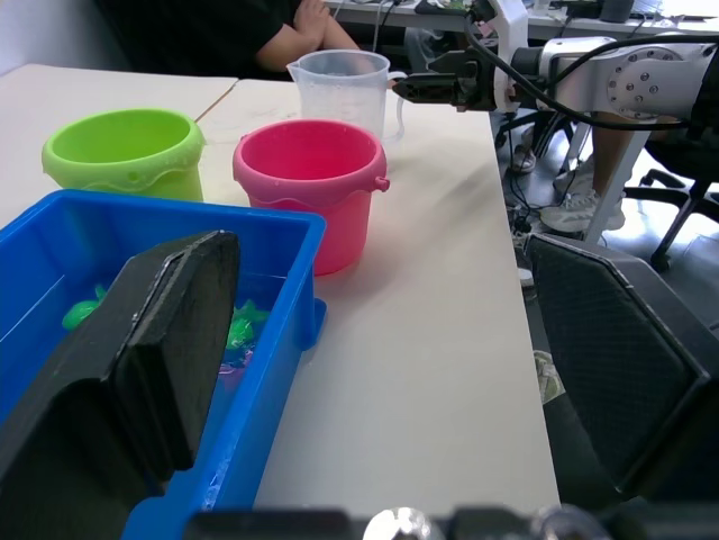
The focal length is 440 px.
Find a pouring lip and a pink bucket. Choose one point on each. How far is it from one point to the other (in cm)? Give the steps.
Pouring lip: pixel (380, 70), depth ≈ 43.4 cm
Pink bucket: pixel (322, 168), depth ≈ 37.0 cm
Difference across the image ≈ 12.4 cm
Depth difference = 43.4 - 37.0 = 6.4 cm
Distance = √(difference across the image² + depth difference²) = √(12.4² + 6.4²) = 14.0 cm
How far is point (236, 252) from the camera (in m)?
0.097
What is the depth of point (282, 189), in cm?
28.4
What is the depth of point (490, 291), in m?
0.333
